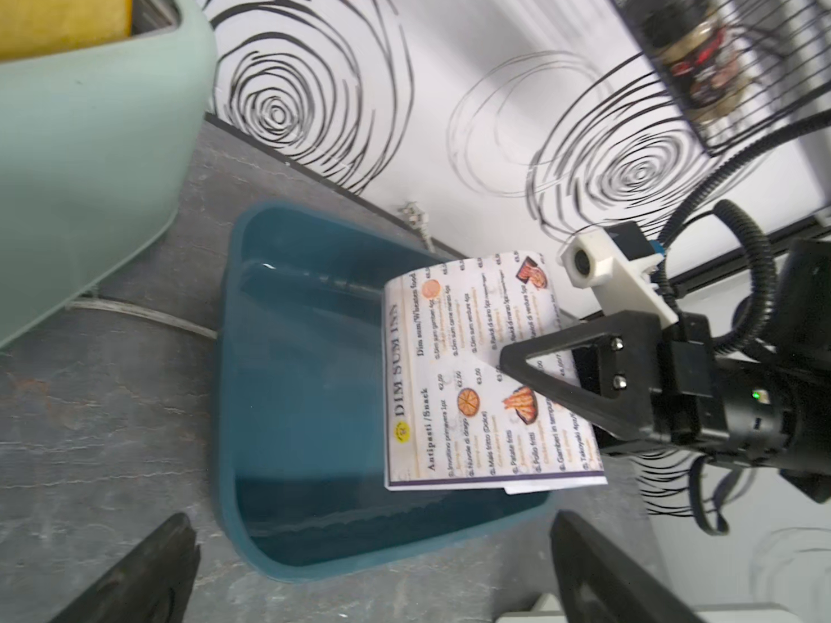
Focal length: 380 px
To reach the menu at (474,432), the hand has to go right.
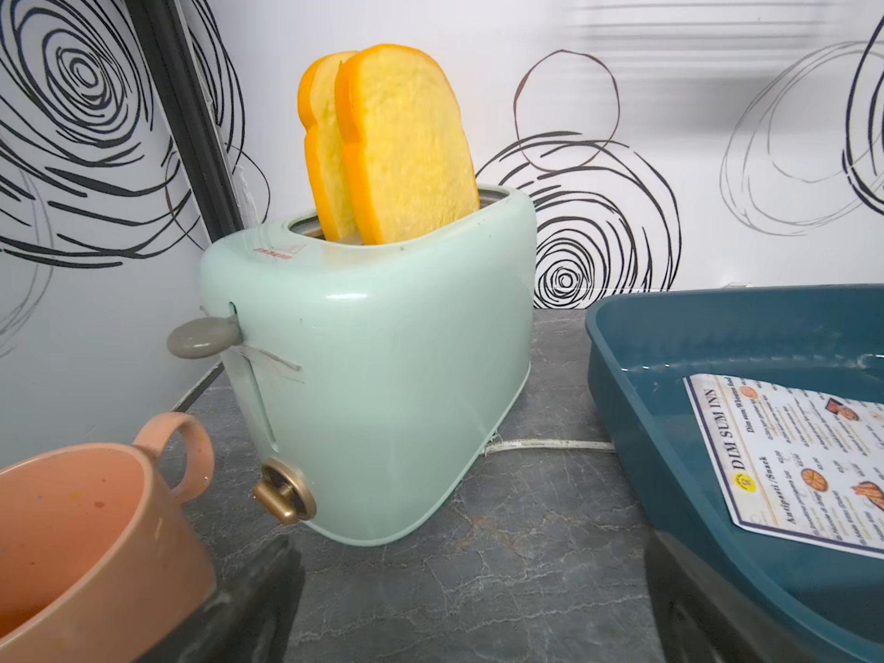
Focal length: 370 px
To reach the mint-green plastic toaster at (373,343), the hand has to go left.
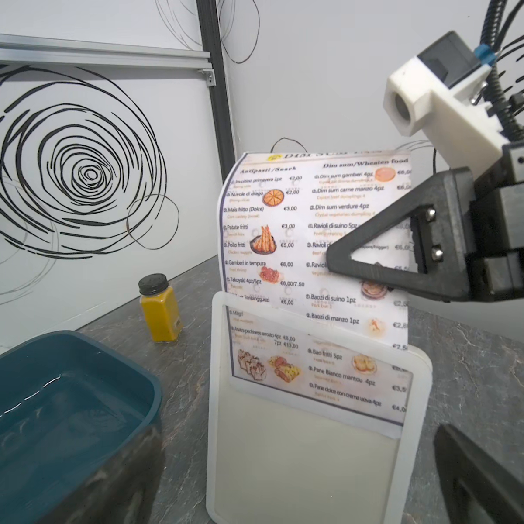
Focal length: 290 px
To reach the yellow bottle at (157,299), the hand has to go left.
